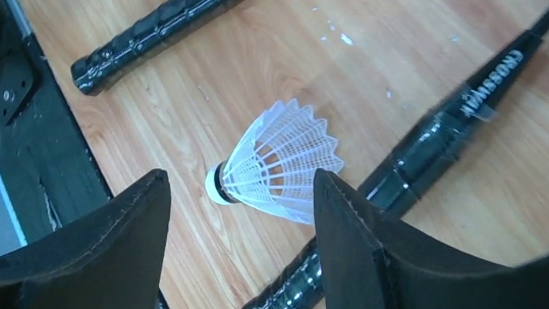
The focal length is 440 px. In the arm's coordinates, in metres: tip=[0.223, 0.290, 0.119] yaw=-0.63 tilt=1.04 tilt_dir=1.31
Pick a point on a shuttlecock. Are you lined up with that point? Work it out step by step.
Shuttlecock: pixel (263, 178)
Where the gripper would land if lowered straight down: (338, 171)
Error right in the image ≈ -0.024 m
Error up in the image ≈ -0.003 m
Image right, in the arm's axes = (cos(yaw), sin(yaw)) = (cos(-0.63), sin(-0.63)) = (0.808, -0.589)
Image up, in the arm's axes = (-sin(yaw), cos(yaw)) = (0.589, 0.808)
Move = error right × image right + error up × image up = -0.024 × (0.808, -0.589) + (-0.003) × (0.589, 0.808) = (-0.021, 0.012) m
Target = tip + move = (0.223, 0.290) + (-0.021, 0.012) = (0.202, 0.302) m
Length of the move = √((-0.021)² + 0.012²) = 0.024 m
Lined up (within 0.02 m)? 0.024 ≥ 0.02, so no
